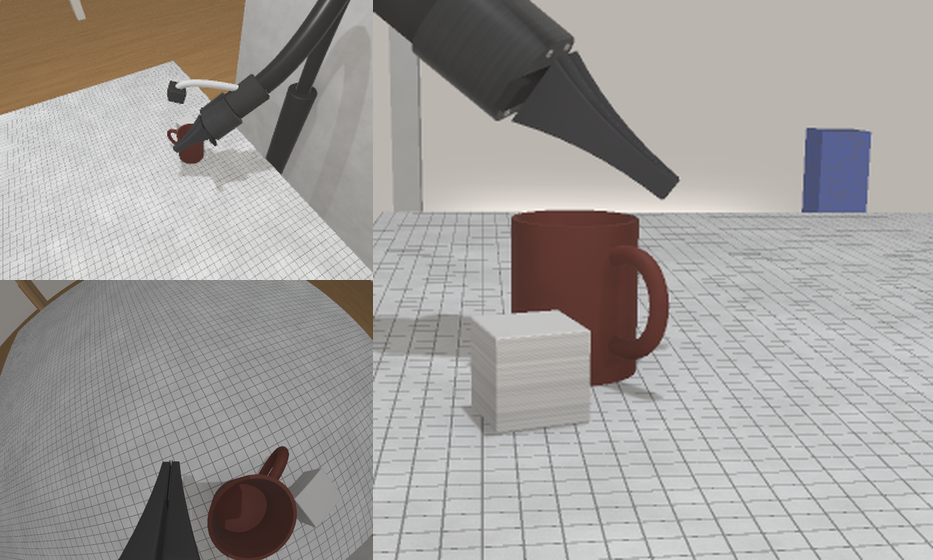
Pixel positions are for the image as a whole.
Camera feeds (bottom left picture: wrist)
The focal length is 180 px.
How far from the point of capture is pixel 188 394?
0.805 feet

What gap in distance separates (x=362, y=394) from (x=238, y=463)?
25.1 centimetres

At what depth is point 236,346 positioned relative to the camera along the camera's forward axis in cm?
26.2

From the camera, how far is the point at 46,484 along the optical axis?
0.771ft

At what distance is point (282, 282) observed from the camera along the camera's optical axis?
322mm

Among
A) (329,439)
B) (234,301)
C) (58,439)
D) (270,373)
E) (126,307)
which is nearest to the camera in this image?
(329,439)

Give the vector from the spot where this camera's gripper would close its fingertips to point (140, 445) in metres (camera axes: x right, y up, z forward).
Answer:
(-0.052, -0.002, 0.110)

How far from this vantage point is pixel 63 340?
374mm

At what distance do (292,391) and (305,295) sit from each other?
12.11 inches

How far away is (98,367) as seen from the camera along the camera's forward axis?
0.299 metres

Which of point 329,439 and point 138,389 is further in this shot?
point 138,389

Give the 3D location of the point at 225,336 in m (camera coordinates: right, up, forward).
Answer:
(0.066, 0.140, 0.274)

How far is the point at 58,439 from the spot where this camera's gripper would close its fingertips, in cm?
25.9

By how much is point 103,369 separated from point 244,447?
0.267 metres

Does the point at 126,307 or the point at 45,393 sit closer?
the point at 45,393

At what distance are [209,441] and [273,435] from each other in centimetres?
8.1

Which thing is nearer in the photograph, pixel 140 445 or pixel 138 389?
pixel 140 445

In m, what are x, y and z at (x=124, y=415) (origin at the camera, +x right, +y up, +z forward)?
(-0.090, 0.006, 0.252)

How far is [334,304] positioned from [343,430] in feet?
1.160

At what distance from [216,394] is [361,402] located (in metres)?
0.249

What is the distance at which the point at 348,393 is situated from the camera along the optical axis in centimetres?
20.2

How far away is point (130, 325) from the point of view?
329mm

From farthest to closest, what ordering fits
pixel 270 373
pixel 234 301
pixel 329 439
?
pixel 234 301, pixel 270 373, pixel 329 439

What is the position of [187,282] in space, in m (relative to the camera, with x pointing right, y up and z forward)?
(0.002, 0.348, 0.363)

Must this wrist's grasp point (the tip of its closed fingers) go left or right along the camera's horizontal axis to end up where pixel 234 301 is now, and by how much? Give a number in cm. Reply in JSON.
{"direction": "right", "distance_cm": 10.8}

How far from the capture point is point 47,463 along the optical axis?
24.9 centimetres
